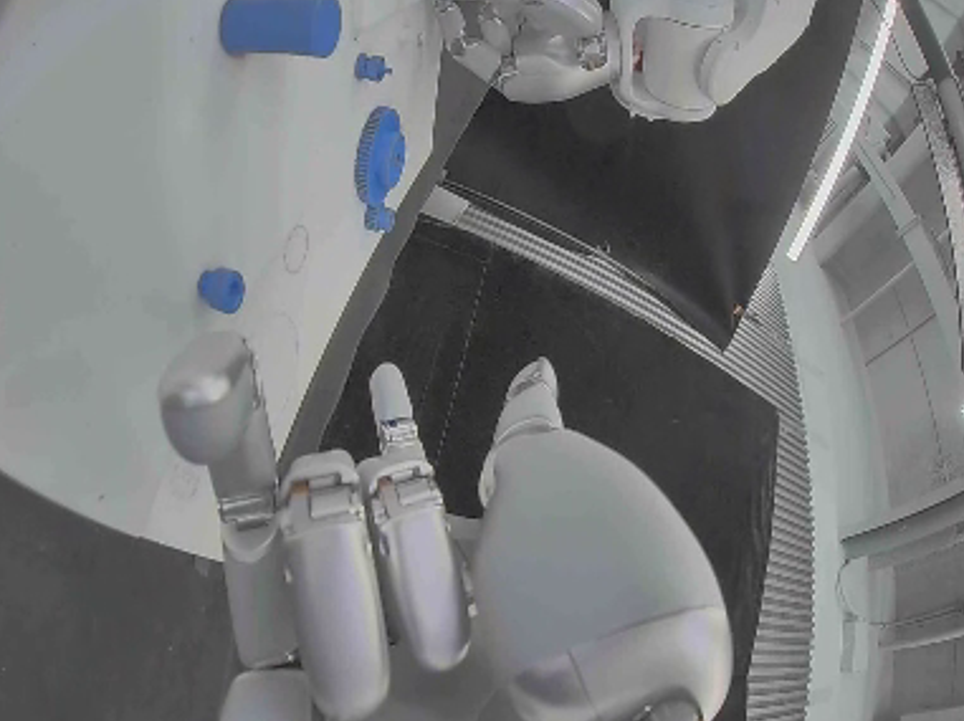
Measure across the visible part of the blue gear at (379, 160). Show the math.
Real span ≈ 7.3 cm
Endpoints: (367, 226), (390, 109)
Span in the image = √((390 - 367)² + (226 - 109)²) = 119 px
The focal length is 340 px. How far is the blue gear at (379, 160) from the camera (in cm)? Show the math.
Depth = focal length · real span / span in the image = 340 · 7.3 / 119 = 20.9 cm
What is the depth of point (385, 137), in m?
0.203
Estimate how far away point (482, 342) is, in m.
0.843
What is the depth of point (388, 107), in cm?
20.5
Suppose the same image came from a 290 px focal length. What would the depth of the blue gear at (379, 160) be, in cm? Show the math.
Depth = focal length · real span / span in the image = 290 · 7.3 / 119 = 17.8 cm
